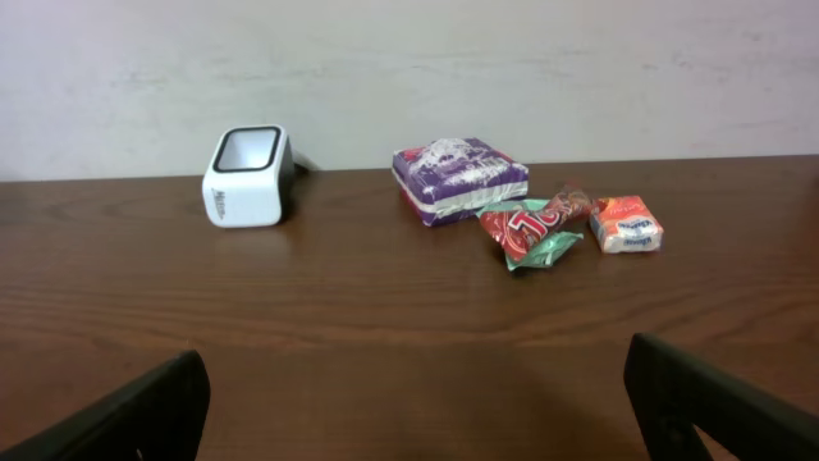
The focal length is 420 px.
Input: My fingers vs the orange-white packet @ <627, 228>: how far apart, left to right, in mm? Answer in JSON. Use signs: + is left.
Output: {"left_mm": -212}
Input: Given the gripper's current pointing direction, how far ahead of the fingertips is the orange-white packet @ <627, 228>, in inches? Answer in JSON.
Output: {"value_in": 11.5}
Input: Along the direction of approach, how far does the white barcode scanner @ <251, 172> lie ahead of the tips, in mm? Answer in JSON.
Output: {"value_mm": 385}
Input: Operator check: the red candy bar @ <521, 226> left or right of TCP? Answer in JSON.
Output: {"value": "right"}
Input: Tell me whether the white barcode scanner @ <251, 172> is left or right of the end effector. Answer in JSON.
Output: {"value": "left"}
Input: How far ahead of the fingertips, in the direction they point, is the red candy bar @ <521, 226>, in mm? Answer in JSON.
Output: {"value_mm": 247}
